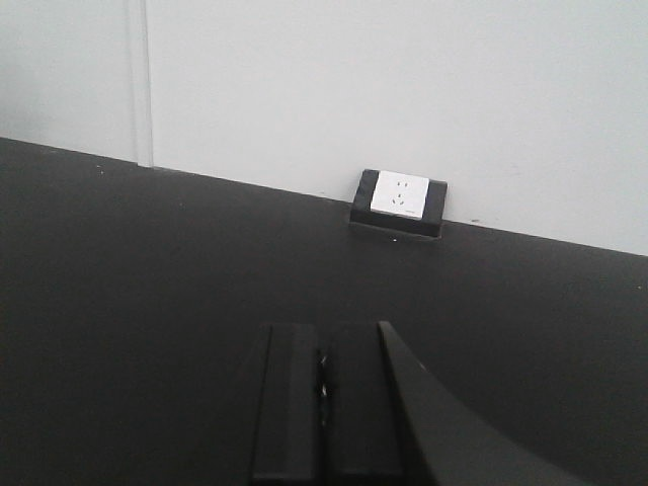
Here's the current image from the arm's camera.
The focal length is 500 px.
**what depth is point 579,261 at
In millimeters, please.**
about 763 mm

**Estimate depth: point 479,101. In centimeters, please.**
about 78.5 cm

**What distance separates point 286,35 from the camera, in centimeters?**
about 82.3 cm

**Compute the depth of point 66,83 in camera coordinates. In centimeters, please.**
about 96.2 cm

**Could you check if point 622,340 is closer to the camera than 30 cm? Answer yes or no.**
no

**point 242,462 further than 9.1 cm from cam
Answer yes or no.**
no

